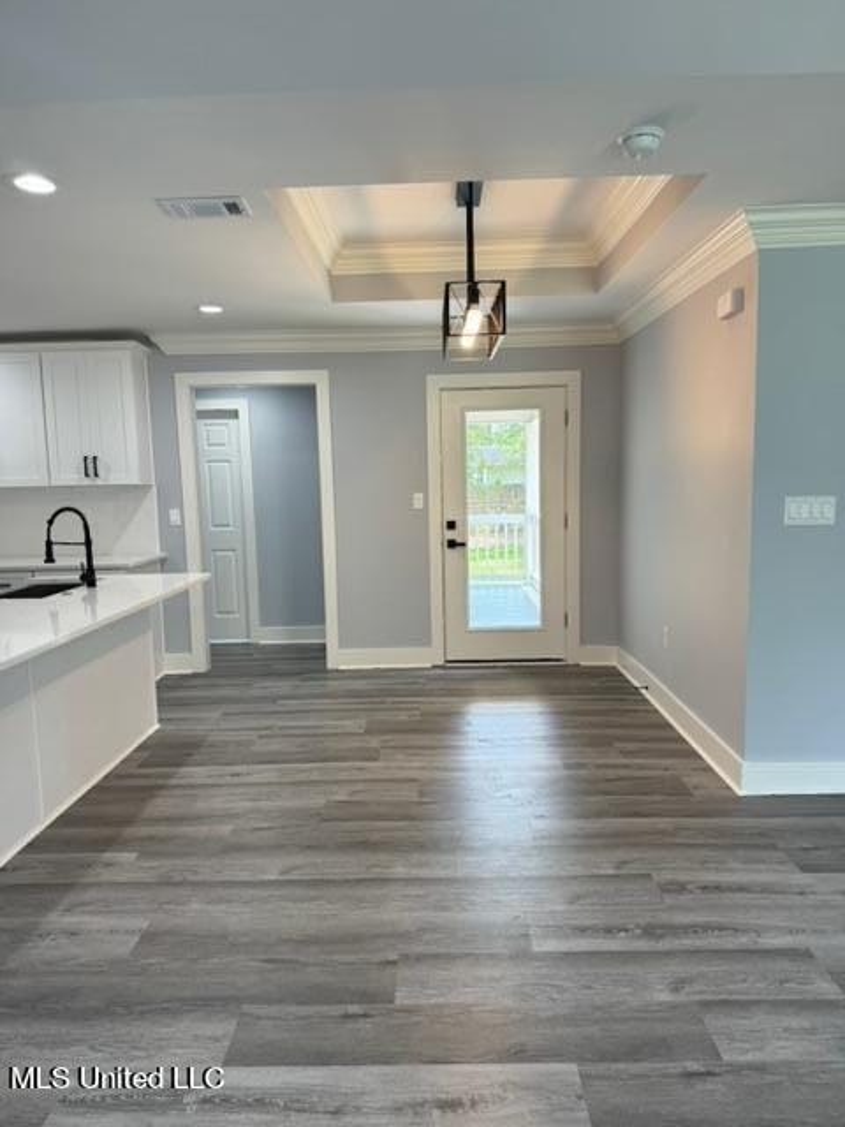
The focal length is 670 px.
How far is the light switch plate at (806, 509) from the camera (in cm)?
289.3
